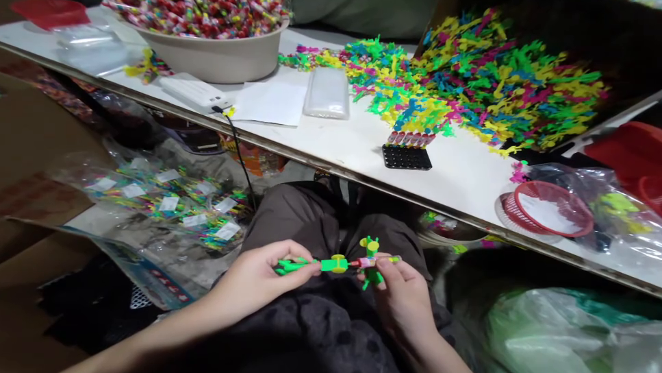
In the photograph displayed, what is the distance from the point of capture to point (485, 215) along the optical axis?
39.1cm

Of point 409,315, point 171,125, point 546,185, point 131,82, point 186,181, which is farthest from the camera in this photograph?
point 171,125

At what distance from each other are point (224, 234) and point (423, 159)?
690mm

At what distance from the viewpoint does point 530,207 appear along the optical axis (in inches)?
15.56

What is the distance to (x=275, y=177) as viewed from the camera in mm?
1089

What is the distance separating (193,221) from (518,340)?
0.965m

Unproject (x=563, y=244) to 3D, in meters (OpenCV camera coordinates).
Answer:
(0.429, 0.141, 0.370)

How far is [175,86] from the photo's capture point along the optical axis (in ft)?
1.562

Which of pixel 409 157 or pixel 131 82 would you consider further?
pixel 131 82

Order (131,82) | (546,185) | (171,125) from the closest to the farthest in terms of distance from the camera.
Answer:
(546,185) → (131,82) → (171,125)

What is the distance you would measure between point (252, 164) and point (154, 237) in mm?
558

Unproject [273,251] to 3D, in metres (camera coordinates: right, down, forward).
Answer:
(-0.056, 0.085, 0.203)

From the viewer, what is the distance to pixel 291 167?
110.1 cm

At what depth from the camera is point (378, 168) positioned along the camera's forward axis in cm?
43.1

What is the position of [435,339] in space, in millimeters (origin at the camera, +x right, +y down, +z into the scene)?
(107, 206, 192)

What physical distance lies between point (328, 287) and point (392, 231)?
7.74 inches

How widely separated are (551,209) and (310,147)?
49.8 cm

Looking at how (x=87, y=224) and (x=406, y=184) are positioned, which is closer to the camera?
(x=406, y=184)

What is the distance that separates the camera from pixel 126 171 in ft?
2.821

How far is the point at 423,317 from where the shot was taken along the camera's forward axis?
7.85 inches

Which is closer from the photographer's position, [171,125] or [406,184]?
[406,184]

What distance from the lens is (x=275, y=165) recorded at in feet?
3.421

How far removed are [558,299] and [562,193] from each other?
33.5 cm
